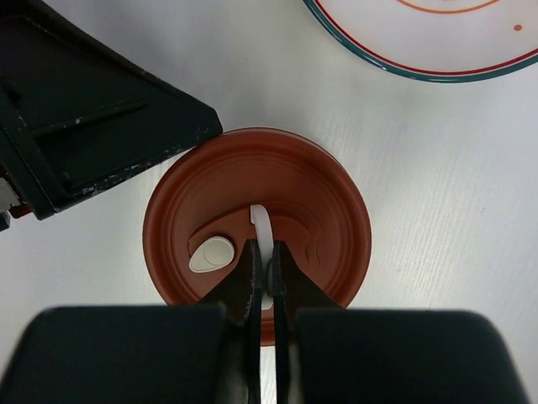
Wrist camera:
Prompt: how far do I still have to push forward to be even with the plate at 441,41
I need it in centimeters.
Response: approx. 10.6 cm

Prompt: Tell me which way, left or right, the TCP should go for the plate at 441,41.
Response: right

